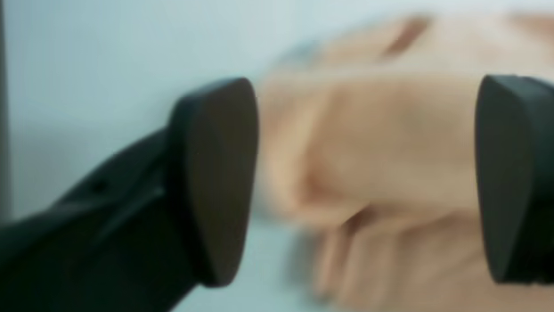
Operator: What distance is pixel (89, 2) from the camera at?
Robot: 302 millimeters
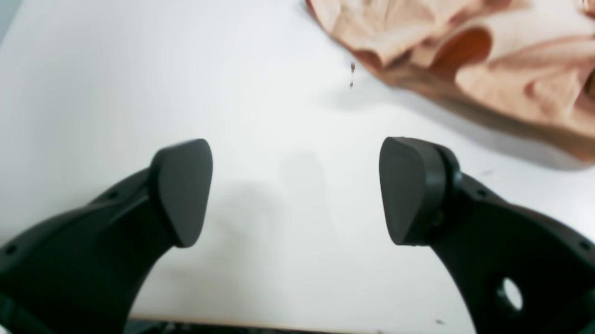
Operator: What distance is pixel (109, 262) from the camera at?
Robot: 61 millimeters
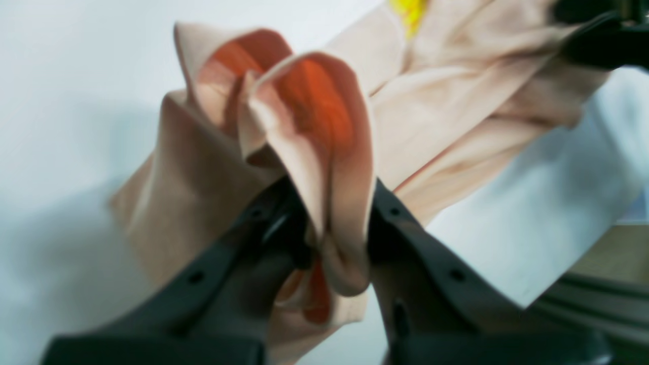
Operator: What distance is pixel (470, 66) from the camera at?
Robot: 225 millimeters
